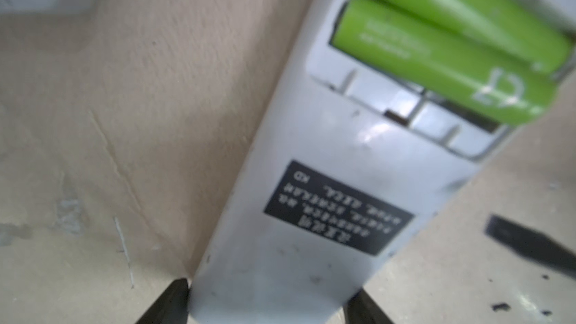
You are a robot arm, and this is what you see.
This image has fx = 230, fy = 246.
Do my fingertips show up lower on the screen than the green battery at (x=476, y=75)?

Yes.

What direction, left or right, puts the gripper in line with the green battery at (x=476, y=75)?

Pretty sure it's right.

